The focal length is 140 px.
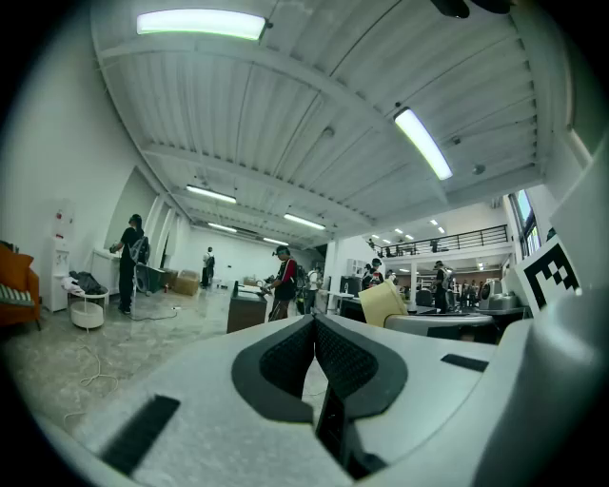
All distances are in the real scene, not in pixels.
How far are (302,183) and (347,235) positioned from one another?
2.553 metres

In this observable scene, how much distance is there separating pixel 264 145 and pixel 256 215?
8.722 feet

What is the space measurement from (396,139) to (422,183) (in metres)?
1.152

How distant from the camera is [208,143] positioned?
1.791 meters

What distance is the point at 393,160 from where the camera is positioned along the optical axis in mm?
1797

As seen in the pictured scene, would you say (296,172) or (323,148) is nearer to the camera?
(323,148)

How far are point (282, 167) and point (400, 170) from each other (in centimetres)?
199.9

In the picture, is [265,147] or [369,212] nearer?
[265,147]

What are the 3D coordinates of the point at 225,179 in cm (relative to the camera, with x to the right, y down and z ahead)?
(-188.3, -143.0, 278.8)

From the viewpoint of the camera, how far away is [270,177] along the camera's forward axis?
8.538ft

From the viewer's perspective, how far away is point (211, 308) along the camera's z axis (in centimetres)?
296.1

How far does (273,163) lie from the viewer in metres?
2.264

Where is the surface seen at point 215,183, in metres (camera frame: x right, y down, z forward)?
(-2.245, -1.442, 2.939)

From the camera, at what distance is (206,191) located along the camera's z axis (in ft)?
8.955

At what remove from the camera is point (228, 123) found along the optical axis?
1.469 meters

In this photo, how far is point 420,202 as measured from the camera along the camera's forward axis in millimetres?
2629

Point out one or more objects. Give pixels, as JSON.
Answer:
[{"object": "container", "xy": [384, 302]}, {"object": "hall", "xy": [282, 281]}]

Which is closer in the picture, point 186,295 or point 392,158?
point 392,158
